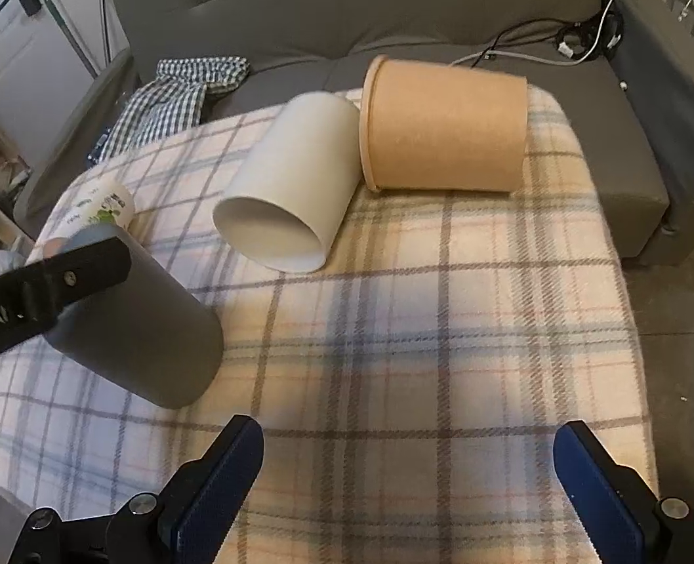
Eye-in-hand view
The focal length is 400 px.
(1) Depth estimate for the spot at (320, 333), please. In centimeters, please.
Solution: 22
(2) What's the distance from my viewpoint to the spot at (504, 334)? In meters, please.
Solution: 0.19
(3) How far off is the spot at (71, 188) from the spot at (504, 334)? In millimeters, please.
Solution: 534
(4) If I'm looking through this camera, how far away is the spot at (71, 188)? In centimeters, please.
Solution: 44
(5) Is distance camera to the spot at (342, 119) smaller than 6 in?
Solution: no
